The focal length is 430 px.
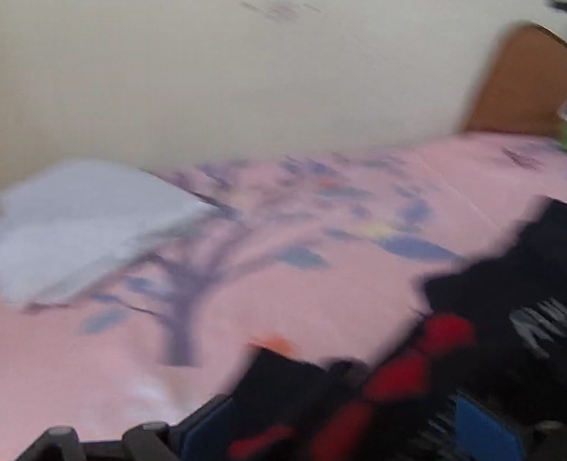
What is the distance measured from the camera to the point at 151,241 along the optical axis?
41.1 centimetres

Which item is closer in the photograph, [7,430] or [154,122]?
[7,430]

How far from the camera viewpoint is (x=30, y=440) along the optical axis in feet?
0.735

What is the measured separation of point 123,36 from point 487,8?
1.600 ft

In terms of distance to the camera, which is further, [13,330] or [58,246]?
[58,246]

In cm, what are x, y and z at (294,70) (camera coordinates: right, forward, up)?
(0.8, 53.4, 20.7)

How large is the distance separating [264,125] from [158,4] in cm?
21.8

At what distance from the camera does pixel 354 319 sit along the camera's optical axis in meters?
0.293

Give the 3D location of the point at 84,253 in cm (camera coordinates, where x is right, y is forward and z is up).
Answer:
(-19.6, 39.2, -1.6)

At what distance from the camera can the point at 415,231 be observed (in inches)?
15.43

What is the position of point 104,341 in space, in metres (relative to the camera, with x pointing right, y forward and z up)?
(-0.139, 0.302, -0.078)

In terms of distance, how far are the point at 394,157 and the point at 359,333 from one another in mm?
360

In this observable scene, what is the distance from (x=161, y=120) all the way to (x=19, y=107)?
21.1cm

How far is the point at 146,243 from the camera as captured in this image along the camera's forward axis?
0.407m

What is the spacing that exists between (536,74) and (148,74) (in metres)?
0.548

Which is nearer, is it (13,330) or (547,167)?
(13,330)

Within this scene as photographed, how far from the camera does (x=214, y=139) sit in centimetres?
56.3

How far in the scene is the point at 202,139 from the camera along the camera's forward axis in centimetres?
56.1

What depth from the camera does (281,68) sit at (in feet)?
1.745

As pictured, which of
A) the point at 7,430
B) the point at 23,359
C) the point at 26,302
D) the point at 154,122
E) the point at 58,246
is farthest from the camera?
the point at 154,122

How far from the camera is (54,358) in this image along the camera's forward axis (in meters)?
0.292

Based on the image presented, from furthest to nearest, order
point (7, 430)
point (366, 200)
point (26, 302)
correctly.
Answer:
point (366, 200), point (26, 302), point (7, 430)

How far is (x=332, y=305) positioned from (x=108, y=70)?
1.383 feet
